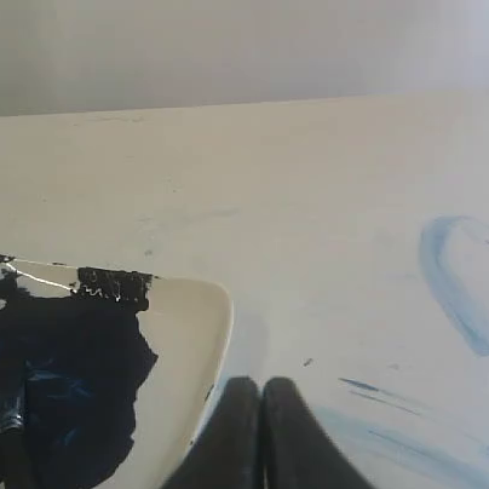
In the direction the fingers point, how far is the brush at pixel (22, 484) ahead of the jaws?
134mm.

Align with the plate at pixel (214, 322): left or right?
Left.

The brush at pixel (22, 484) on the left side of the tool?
Yes.

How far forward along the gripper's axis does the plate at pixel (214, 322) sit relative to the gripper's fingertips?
219mm.

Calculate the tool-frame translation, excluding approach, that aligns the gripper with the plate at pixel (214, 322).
Left: 20mm, down: 82mm.

